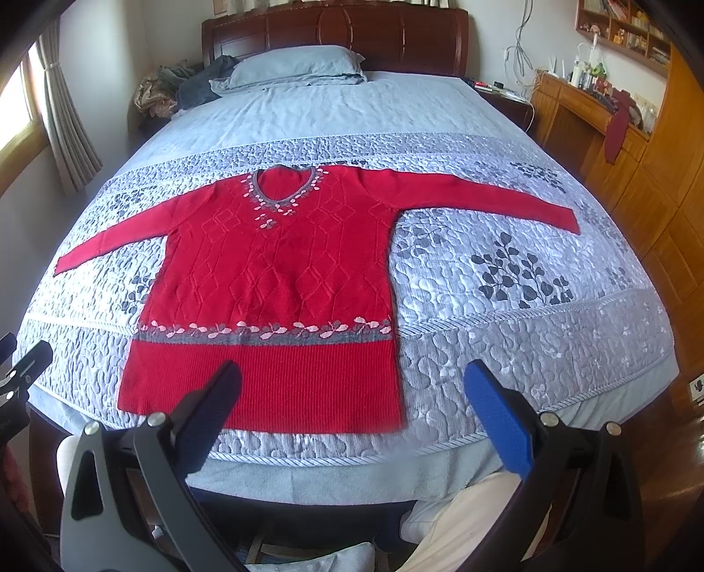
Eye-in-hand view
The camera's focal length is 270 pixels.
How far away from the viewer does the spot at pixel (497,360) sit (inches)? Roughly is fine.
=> 12
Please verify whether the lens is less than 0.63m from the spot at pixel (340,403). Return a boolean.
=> True
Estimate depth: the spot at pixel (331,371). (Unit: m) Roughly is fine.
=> 0.31
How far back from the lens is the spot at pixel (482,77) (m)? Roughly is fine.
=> 1.40
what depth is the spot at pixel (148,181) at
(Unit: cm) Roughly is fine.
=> 62
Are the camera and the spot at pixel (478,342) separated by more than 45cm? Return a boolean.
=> False
